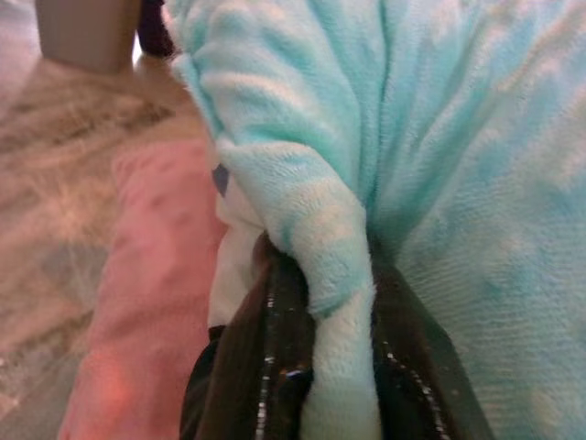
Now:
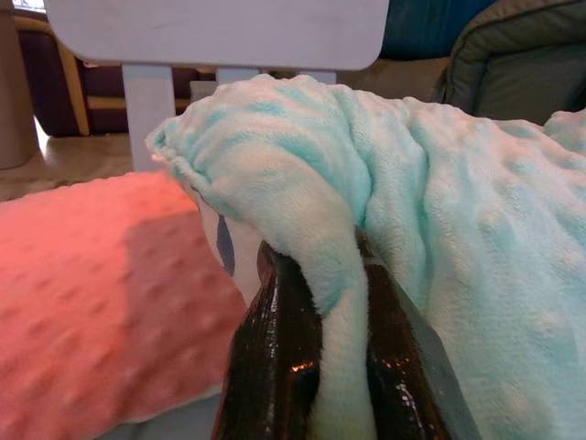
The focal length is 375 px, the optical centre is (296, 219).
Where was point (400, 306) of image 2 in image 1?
on the gripper
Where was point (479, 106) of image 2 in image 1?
out of view
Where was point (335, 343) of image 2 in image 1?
moved
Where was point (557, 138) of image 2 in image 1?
out of view
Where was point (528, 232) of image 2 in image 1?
out of view
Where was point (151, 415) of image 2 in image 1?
out of view
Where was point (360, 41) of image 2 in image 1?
out of view
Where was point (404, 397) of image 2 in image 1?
on the gripper
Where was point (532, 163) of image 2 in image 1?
out of view
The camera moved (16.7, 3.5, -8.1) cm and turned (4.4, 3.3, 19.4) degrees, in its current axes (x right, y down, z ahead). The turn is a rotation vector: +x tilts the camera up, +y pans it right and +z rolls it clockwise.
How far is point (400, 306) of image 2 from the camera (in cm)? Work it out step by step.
Same point in image 1: it moves with the camera, so can't triangulate
Estimated depth ~ 6.6 cm
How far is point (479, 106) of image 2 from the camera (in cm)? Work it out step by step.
Same point in image 1: out of view, so can't triangulate
Estimated depth ~ 66.6 cm
